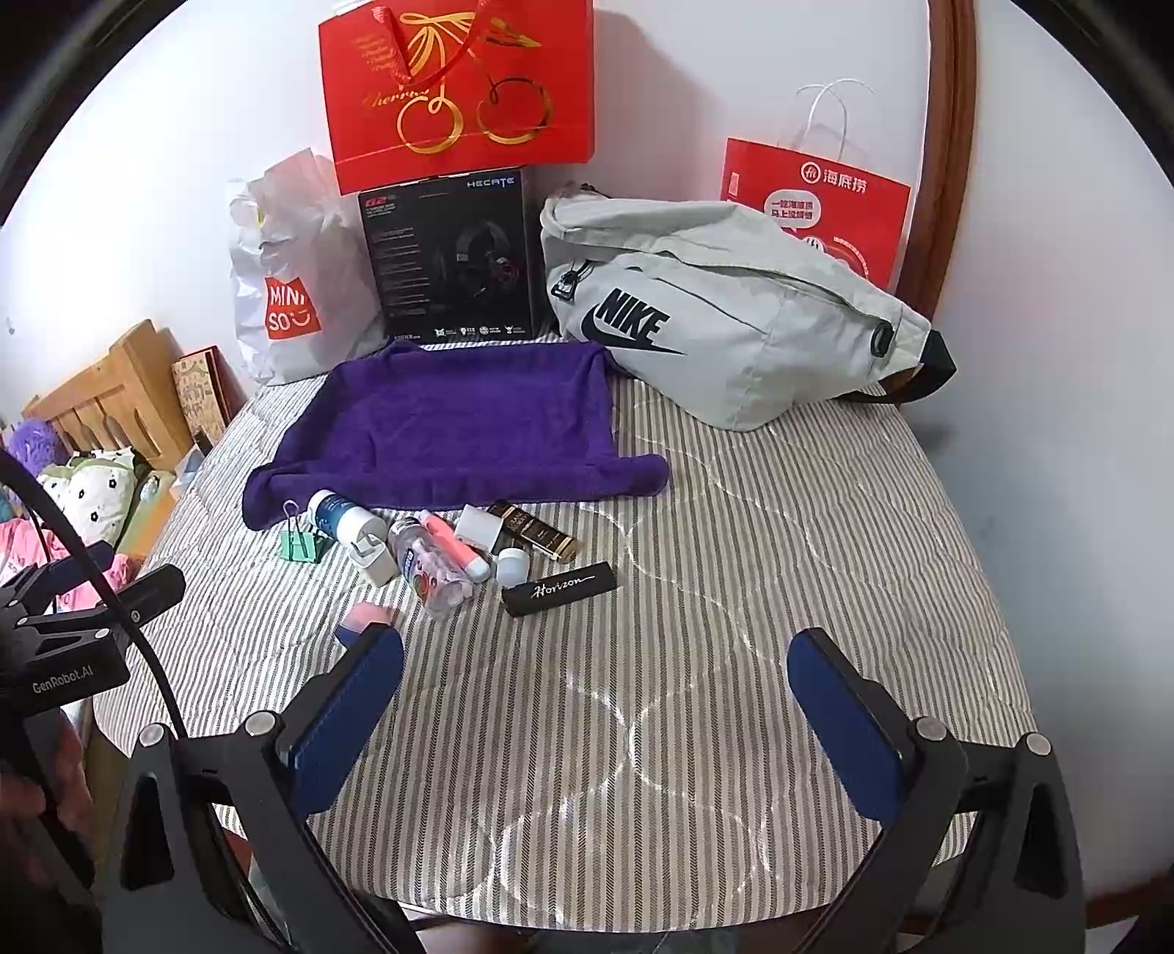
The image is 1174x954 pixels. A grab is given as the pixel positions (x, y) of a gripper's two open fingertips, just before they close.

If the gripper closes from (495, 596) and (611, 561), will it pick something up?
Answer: Yes

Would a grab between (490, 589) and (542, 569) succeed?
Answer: Yes

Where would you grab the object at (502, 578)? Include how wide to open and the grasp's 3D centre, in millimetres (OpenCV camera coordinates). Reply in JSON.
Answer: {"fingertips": [[496, 602], [613, 565]], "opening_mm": 90, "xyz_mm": [-29, 62, 322]}

